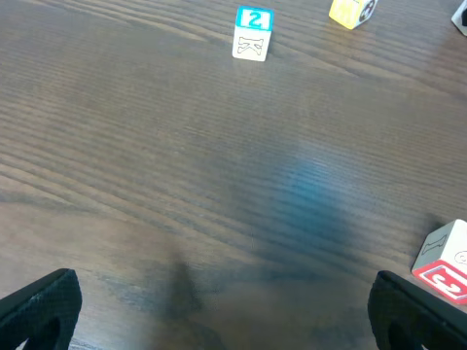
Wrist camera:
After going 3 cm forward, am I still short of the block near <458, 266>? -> Yes
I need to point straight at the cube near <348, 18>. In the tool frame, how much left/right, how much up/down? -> Right: 12 cm, then up: 7 cm
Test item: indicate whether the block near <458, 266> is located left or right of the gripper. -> Right
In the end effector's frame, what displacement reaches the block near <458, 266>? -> Right: 12 cm, then down: 4 cm, then forward: 5 cm
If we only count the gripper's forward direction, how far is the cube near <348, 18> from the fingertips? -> Approximately 27 cm
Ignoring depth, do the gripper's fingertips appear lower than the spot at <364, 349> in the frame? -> No
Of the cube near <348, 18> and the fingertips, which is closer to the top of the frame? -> The cube near <348, 18>
